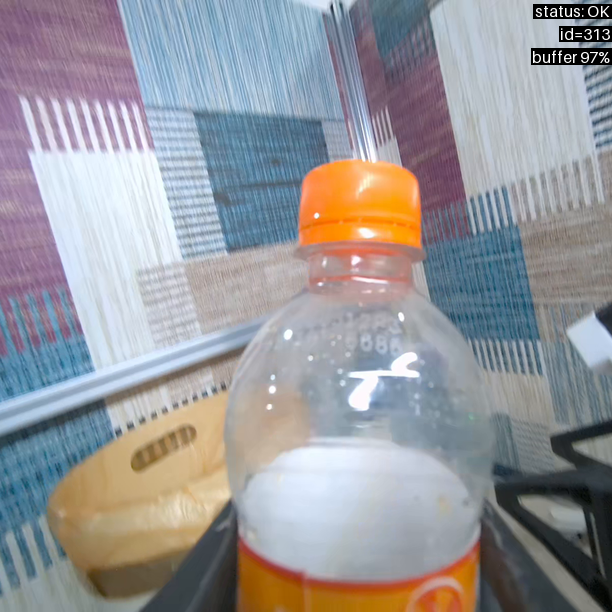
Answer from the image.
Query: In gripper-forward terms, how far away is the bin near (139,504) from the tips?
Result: 5 in
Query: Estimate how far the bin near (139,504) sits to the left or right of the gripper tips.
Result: 7 in left
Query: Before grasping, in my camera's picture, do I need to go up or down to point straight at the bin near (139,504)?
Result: down
